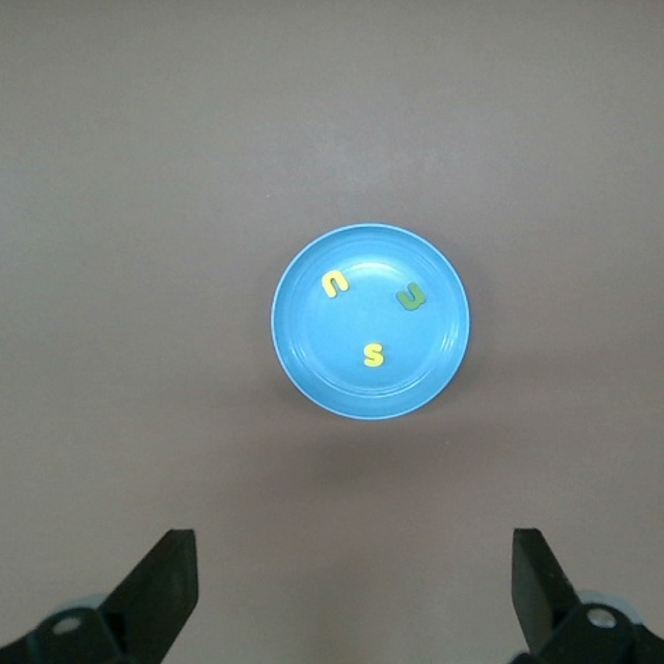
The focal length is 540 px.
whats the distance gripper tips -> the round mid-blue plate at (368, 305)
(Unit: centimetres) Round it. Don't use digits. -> Forty centimetres
